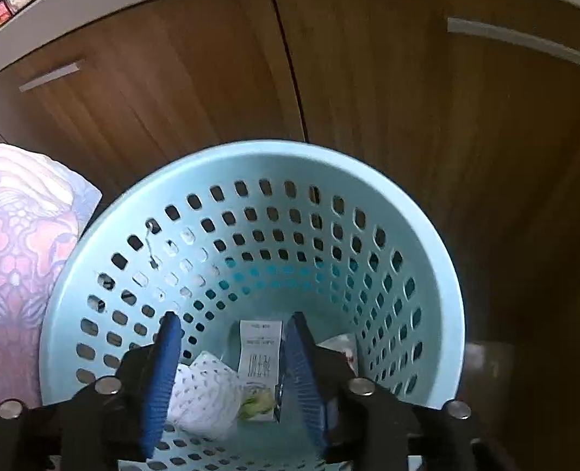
The surface at x=38, y=113 sits deeper in the scene than the surface at x=48, y=294, by 17 centimeters.
The actual distance between the surface at x=16, y=282 and the surface at x=350, y=416 is close to 23 centimeters.
A straight line from the surface at x=471, y=75 to the surface at x=38, y=113 would be 55 centimeters long.
Along the camera's viewing axis, the surface at x=251, y=449 is 30 centimeters out.
The camera sees the surface at x=421, y=167 at a depth of 32 centimeters.
Along the camera's viewing axis, the surface at x=471, y=75 is 22 centimeters out.
Looking at the surface at x=350, y=416 and the surface at x=16, y=282, what sits nearer the lens is the surface at x=350, y=416.
